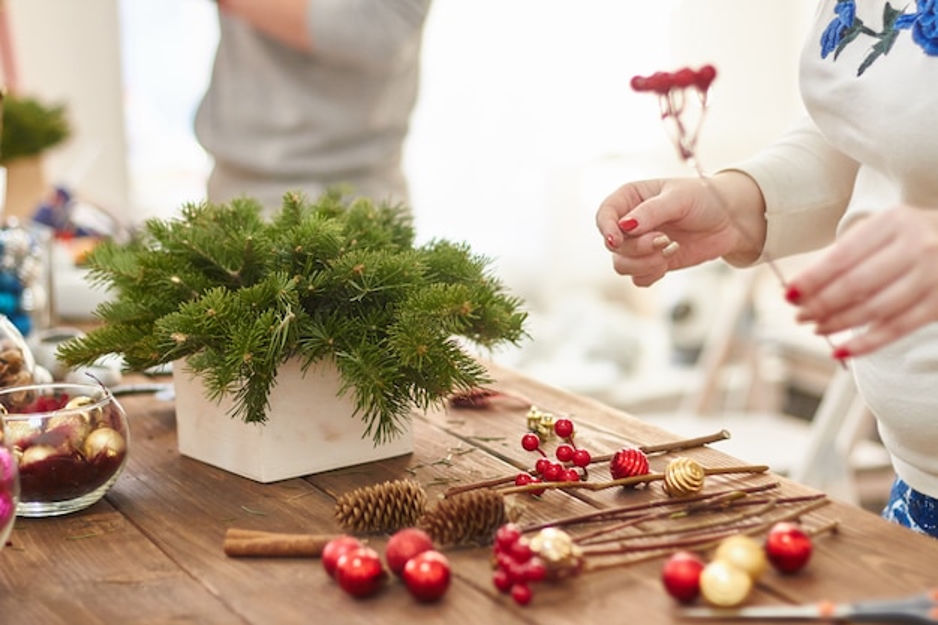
The white square planter at pixel 283,433: more than 0.6 m from the lens or not? Reply YES or NO.
Answer: YES.
What's the depth of the cinnamon stick at pixel 273,544 in this frame? Roughly is fine.
Answer: Around 1.1 m.
If I drew a straight line from the white square planter at pixel 283,433 to the surface at 276,107, how long would it be? Roughly is fine.
Answer: Around 0.7 m.
How far from the camera would you say the sweater sleeve at pixel 800,189 is? Roughly is fine.
Answer: Around 1.4 m.
Tell me the distance between the camera and the surface at 221,348. Roughly is fine.
Answer: Around 1.3 m.
What is the distance between the sweater sleeve at pixel 800,189 and the cinnamon stick at pixel 273,544, measured point to point? Roughly is fine.
Answer: Around 0.5 m.
